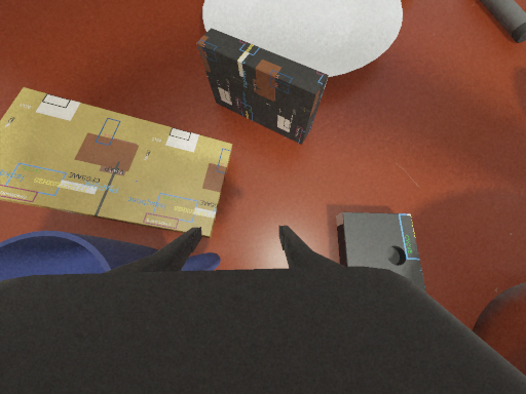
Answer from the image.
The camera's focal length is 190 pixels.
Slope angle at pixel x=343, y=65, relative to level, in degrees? 23°
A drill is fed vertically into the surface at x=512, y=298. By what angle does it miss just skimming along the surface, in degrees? 16°
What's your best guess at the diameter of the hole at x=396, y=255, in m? 0.015m
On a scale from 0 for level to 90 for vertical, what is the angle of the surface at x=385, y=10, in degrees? 23°
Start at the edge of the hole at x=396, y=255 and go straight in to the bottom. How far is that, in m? 0.008m
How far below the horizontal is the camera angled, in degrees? 72°
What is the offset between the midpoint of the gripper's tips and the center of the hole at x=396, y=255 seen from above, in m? 0.121m
